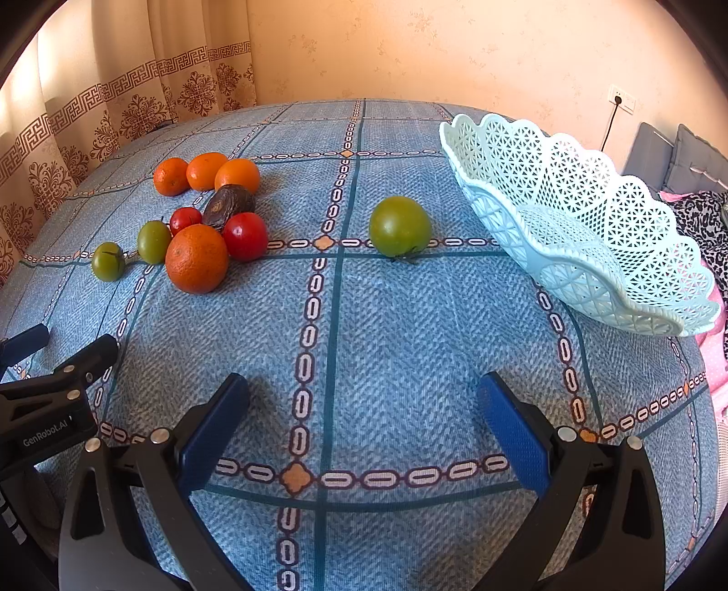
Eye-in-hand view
If the goal is to get the round orange at 203,167 farther from the photo's vertical midline, should I tap its left or right side? right
Which way should the wrist shift in the image, left or right, to go from hovering above the green tomato at 400,228 to hovering above the round orange at 203,167? left
